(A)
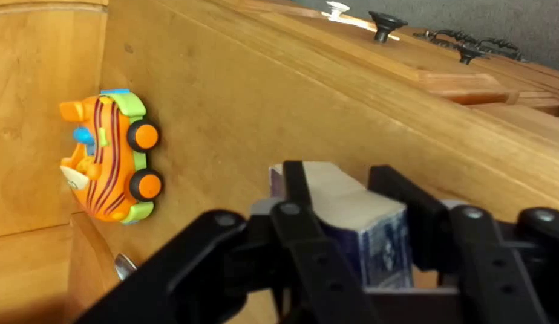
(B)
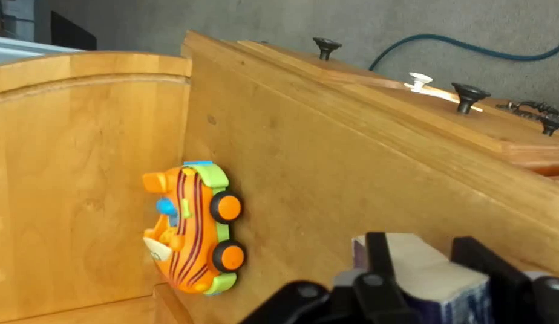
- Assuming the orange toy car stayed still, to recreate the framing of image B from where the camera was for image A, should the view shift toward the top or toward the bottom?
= toward the top
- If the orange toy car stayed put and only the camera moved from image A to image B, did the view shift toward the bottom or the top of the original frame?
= the top
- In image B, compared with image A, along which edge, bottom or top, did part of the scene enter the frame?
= top
